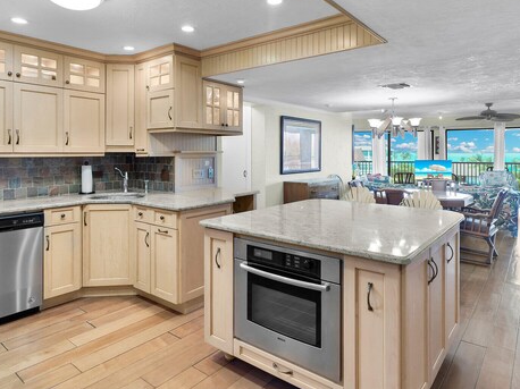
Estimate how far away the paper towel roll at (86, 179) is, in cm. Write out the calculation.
Edges: (87, 161), (86, 194)
True size ≈ 34.5 cm
Size in the image = √((87 - 86)² + (194 - 161)²) = 33 px
Focal length ≈ 360 px
Depth = focal length · true size / size in the image = 360 · 34.5 / 33 = 376.4 cm
